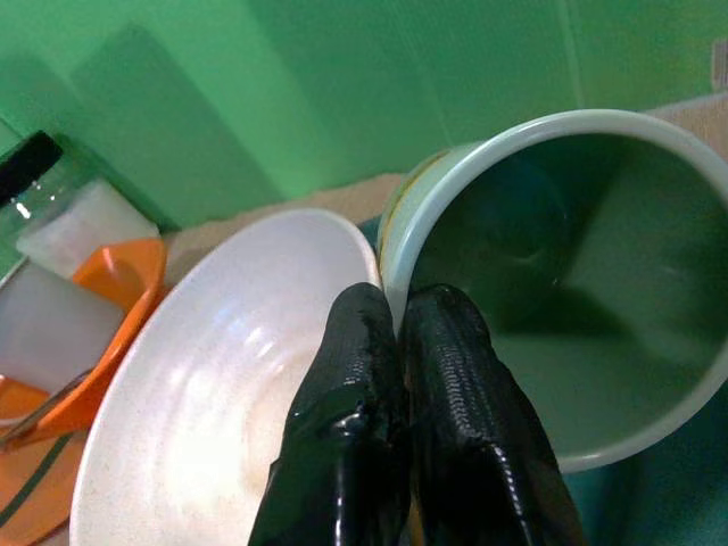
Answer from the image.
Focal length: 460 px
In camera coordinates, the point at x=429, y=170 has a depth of 102 mm.
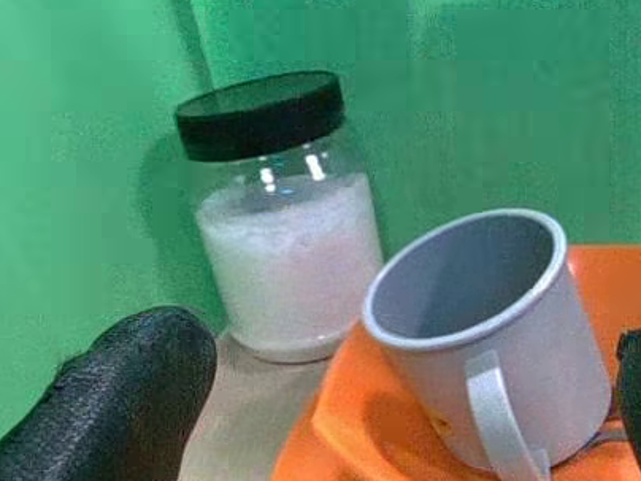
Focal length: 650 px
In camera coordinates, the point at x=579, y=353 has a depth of 228 mm.
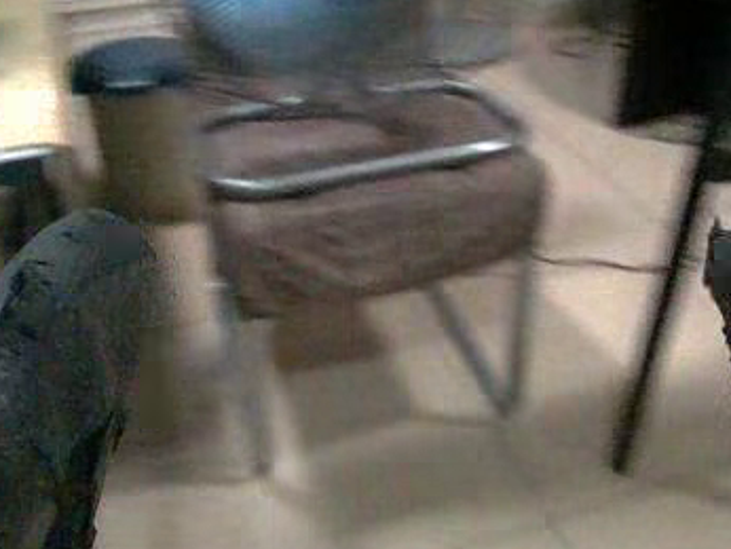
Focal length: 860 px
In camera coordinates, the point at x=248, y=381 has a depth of 974 mm.
